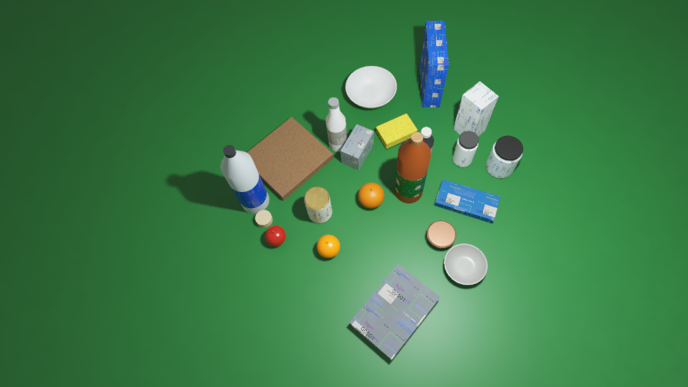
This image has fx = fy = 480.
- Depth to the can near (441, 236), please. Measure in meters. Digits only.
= 1.39
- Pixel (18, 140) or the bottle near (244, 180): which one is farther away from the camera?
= pixel (18, 140)
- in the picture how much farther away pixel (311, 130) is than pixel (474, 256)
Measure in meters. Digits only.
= 0.23
